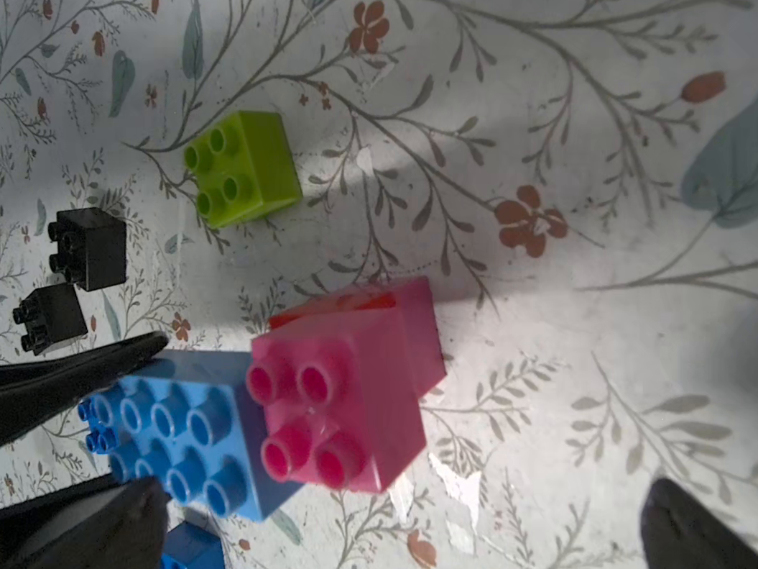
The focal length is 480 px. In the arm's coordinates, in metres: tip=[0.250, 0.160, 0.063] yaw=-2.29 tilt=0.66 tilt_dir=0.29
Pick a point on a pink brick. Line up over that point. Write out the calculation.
Pink brick: pixel (331, 375)
Going straight down, the gripper lands at: (517, 391)
Gap right in the image ≈ -0.016 m
Gap up in the image ≈ 0.023 m
Image right, in the arm's axes = (cos(yaw), sin(yaw)) = (cos(-2.29), sin(-2.29)) = (-0.659, -0.752)
Image up, in the arm's axes = (-sin(yaw), cos(yaw)) = (0.752, -0.659)
Move = gap right · image right + gap up · image up = -0.016 · (-0.659, -0.752) + 0.023 · (0.752, -0.659) = (0.028, -0.003) m
New position = tip + move = (0.250, 0.160) + (0.028, -0.003) = (0.278, 0.157) m
Distance to move = √(0.028² + (-0.003)²) = 0.028 m
Already lined up (within 0.02 m)? 0.028 ≥ 0.02, so no
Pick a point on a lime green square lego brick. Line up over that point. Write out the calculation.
Lime green square lego brick: pixel (240, 162)
Going straight down, the gripper lands at: (517, 391)
Gap right in the image ≈ -0.094 m
Gap up in the image ≈ 0.061 m
Image right, in the arm's axes = (cos(yaw), sin(yaw)) = (cos(-2.29), sin(-2.29)) = (-0.659, -0.752)
Image up, in the arm's axes = (-sin(yaw), cos(yaw)) = (0.752, -0.659)
Move = gap right · image right + gap up · image up = -0.094 · (-0.659, -0.752) + 0.061 · (0.752, -0.659) = (0.108, 0.030) m
New position = tip + move = (0.250, 0.160) + (0.108, 0.030) = (0.358, 0.190) m
Distance to move = √(0.108² + 0.030²) = 0.112 m
Already lined up (within 0.02 m)? 0.112 ≥ 0.02, so no
